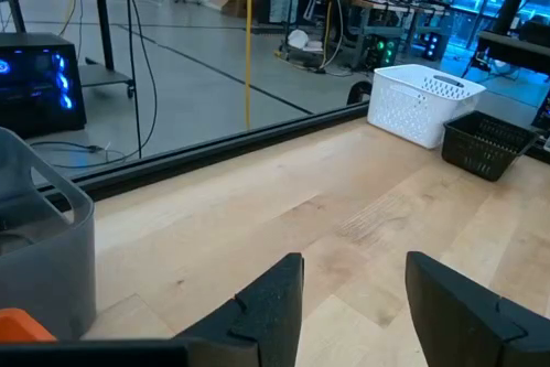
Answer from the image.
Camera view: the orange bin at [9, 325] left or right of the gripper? Left for the orange bin.
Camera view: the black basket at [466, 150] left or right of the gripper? Right for the black basket.
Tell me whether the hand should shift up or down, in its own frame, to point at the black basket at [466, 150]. Move the gripper down.
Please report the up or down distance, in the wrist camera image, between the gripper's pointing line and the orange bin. Roughly 1.7 inches down.
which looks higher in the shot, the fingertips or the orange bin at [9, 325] The fingertips are higher in the shot.
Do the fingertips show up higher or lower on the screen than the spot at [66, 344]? The fingertips are higher in the 2D image.
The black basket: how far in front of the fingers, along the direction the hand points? About 15.8 inches.
